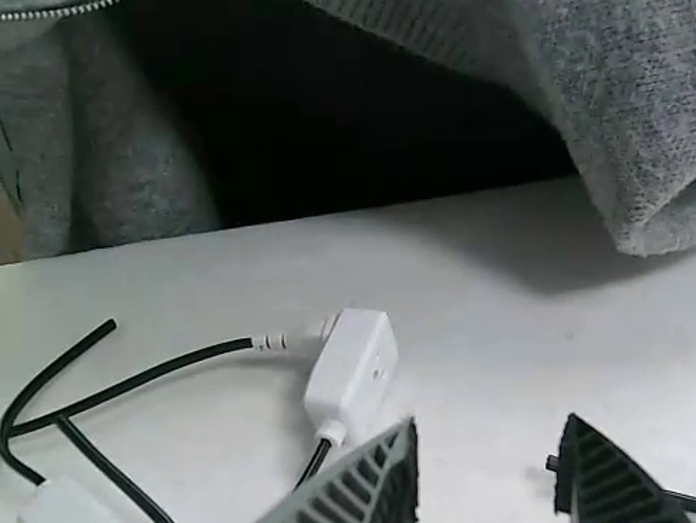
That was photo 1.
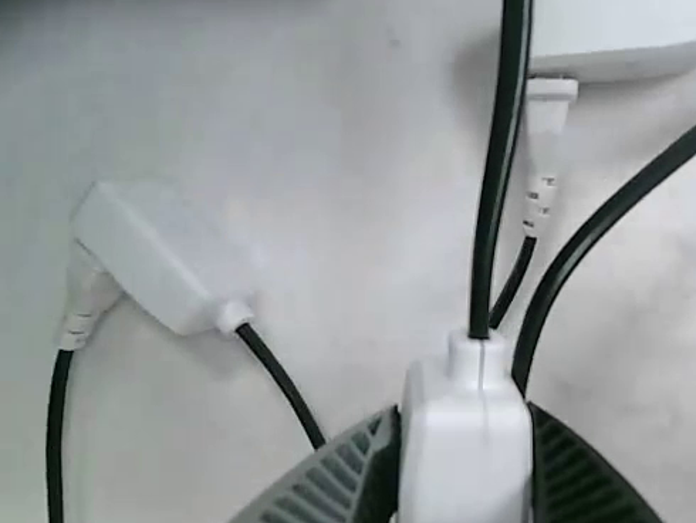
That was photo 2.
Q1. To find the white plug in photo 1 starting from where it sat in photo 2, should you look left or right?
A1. Right

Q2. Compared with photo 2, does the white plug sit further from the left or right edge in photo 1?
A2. Left

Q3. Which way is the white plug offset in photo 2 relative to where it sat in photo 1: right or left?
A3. Left

